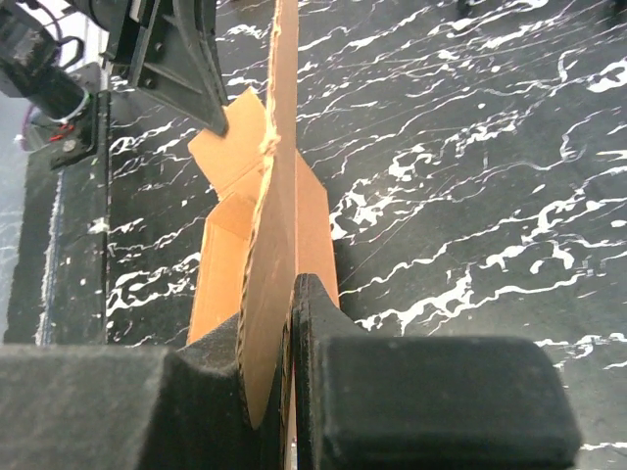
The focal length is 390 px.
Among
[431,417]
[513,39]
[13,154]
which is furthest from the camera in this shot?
[13,154]

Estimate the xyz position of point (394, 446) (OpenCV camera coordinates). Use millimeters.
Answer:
(6, 16, 29)

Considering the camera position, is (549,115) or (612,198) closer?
(612,198)

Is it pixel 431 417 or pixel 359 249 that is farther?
pixel 359 249

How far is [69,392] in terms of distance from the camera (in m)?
0.03

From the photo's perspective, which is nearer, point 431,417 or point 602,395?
point 431,417

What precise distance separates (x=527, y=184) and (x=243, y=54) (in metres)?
0.38

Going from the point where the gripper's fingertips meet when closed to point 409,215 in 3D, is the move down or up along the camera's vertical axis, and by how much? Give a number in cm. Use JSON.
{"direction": "up", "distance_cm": 3.6}

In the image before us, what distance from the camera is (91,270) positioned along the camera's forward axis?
1.357 ft

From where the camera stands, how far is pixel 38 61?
0.46 metres

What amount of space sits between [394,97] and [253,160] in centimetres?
17.5

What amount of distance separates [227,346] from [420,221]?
0.904ft

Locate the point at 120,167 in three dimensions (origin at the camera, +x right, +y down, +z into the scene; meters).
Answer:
(-0.238, -0.087, 0.472)

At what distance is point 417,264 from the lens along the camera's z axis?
1.025ft

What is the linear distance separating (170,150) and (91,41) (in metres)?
0.35

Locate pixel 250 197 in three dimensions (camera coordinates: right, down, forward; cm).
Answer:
(-5.4, -3.5, 32.7)

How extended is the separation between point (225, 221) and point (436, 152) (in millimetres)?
201

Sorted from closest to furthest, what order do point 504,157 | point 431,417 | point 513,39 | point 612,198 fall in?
1. point 431,417
2. point 612,198
3. point 504,157
4. point 513,39

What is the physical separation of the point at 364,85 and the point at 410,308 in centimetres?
25.1

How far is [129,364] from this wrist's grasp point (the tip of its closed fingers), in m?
0.12

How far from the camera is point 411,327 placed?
0.959 feet

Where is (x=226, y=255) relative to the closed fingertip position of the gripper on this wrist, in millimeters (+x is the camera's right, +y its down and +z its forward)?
(-64, -3, 167)

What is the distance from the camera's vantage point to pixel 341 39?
1.513 ft

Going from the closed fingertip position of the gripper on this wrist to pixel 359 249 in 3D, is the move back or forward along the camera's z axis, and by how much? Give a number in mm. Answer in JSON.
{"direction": "forward", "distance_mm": 184}

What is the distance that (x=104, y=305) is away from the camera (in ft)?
1.27

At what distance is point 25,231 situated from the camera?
1.545ft

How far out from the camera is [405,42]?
1.409 ft
